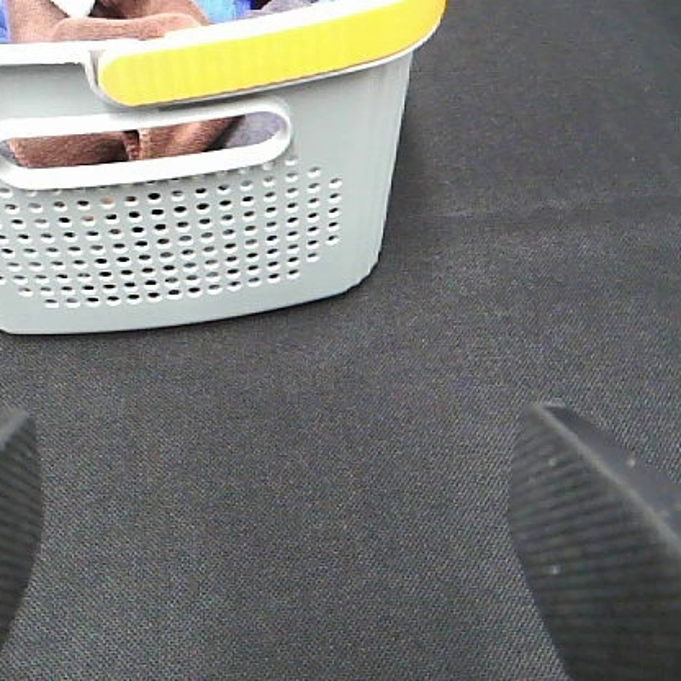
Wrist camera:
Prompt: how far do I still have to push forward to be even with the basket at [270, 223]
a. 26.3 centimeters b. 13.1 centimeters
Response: a

